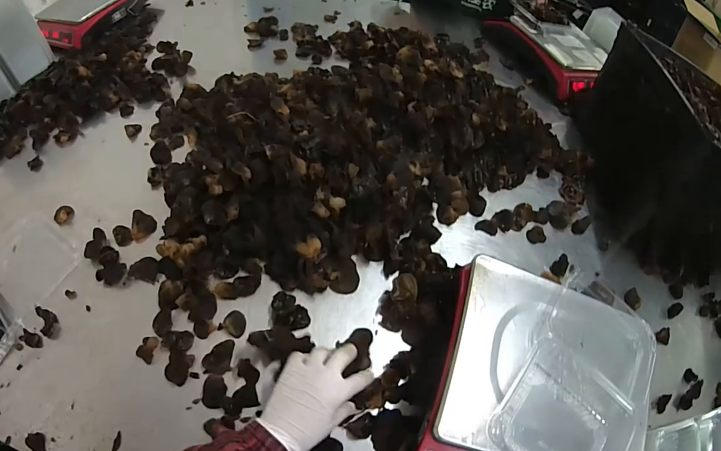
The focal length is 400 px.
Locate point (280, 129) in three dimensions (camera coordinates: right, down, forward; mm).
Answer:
(-124, -155, 610)

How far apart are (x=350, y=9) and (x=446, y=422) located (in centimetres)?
104.5

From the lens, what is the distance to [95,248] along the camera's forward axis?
0.495m

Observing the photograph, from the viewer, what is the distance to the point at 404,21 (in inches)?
46.83

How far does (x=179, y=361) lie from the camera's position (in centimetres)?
42.9

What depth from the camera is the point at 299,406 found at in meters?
0.359

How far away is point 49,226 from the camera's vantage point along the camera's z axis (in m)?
0.518

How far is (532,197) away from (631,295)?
0.848ft

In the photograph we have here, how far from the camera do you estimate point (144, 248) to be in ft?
1.703

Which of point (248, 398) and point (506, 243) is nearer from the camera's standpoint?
point (248, 398)

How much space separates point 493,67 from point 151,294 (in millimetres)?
916

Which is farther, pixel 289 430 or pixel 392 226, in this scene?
pixel 392 226

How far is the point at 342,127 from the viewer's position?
0.634m

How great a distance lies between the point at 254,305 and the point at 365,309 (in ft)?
0.481

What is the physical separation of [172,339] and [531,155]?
27.68 inches

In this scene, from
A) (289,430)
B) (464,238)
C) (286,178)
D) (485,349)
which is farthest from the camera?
(464,238)

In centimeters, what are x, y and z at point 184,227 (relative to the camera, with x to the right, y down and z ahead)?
(-24.1, -0.1, 50.9)

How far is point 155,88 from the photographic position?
0.712m

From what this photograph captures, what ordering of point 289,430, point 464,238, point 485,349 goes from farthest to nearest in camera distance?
point 464,238 → point 485,349 → point 289,430

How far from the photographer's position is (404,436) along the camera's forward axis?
42.8 cm

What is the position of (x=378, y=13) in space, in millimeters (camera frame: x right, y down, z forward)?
(72, -614, 1032)

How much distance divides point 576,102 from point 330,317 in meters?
0.852
